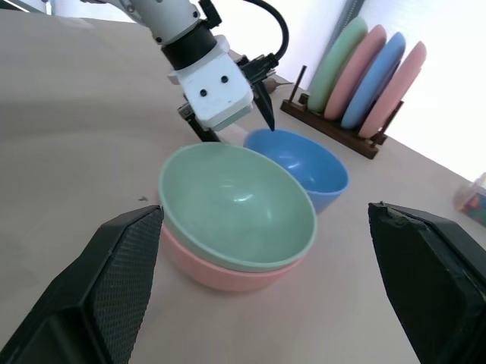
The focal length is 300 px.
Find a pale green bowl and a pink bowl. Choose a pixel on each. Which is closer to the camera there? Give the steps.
Pale green bowl: at (235, 205), depth ≈ 30.4 cm
Pink bowl: at (227, 274), depth ≈ 20.6 cm
Comparison: 20.6 < 30.4
Closer: pink bowl
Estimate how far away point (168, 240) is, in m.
0.212
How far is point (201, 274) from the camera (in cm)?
21.5
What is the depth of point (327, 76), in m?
0.530
